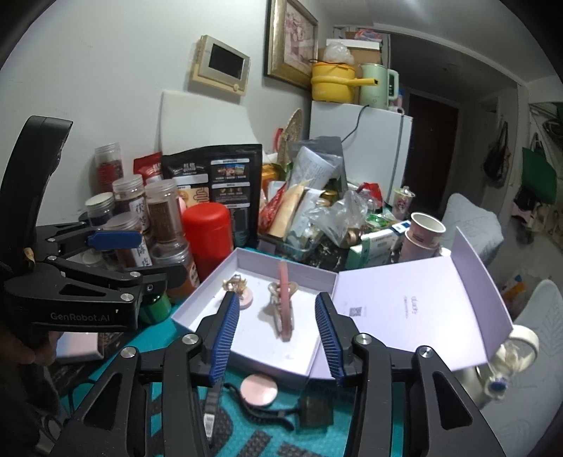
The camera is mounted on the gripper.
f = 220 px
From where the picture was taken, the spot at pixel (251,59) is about 58.2 centimetres away.
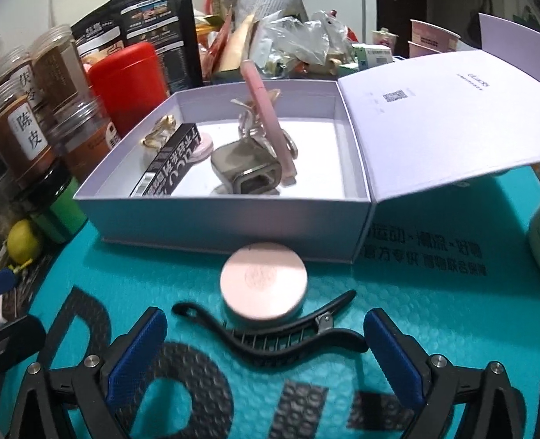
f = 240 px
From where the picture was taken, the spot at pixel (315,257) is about 15.5 centimetres away.
